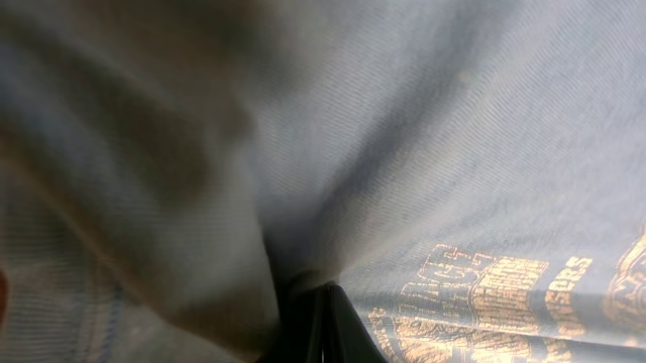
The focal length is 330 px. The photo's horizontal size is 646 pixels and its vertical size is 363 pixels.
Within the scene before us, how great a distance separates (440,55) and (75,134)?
8.9 centimetres

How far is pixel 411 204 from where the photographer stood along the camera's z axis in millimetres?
98

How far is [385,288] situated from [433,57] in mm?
73

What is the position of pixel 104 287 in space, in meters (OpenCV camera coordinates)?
(-0.059, 0.028, 0.087)

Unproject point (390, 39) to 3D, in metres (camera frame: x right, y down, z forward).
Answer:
(0.016, -0.034, 0.078)

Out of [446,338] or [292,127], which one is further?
[446,338]

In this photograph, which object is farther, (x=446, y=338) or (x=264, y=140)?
(x=446, y=338)

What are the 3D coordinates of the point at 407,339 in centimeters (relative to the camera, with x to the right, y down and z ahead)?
(3.0, 5.7, 11.8)

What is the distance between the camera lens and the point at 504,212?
4.20 inches

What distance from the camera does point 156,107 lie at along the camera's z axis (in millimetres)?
78

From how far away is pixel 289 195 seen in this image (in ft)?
0.306

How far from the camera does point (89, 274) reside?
8.5 centimetres

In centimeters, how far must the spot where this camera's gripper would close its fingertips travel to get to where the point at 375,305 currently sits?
2.5

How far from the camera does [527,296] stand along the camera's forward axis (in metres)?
0.125

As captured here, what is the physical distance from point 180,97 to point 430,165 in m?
0.069

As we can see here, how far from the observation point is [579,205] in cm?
11.1

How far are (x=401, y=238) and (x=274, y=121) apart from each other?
0.053m

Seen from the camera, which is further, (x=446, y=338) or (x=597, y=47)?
(x=446, y=338)

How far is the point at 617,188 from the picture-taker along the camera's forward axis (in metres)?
0.110

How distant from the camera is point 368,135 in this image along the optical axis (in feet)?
0.293

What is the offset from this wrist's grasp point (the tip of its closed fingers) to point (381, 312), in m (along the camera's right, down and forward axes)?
(0.020, 0.011, 0.017)

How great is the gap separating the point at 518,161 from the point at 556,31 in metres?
0.037

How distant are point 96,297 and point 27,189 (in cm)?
3.2

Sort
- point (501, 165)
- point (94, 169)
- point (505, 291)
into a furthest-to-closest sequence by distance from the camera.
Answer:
point (505, 291) → point (501, 165) → point (94, 169)

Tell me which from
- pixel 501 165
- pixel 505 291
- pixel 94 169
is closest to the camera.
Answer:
pixel 94 169

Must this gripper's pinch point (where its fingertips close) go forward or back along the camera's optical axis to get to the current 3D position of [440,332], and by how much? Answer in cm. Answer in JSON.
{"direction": "forward", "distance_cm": 2.5}

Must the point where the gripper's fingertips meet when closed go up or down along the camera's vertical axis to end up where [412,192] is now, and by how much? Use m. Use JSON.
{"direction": "up", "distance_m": 0.031}
